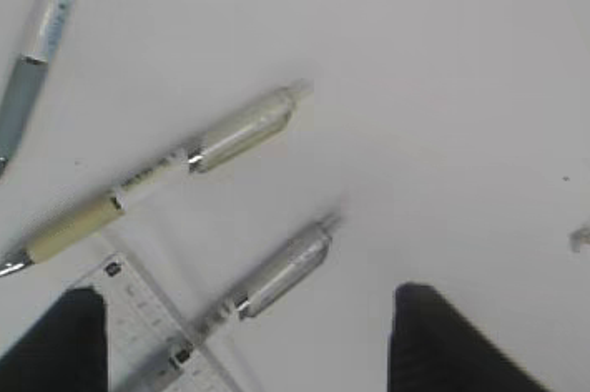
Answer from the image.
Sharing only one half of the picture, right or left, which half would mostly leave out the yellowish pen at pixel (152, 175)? right
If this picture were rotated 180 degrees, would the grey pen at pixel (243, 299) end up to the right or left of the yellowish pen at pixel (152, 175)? left
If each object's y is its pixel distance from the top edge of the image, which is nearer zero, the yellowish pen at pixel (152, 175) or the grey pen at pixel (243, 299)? the yellowish pen
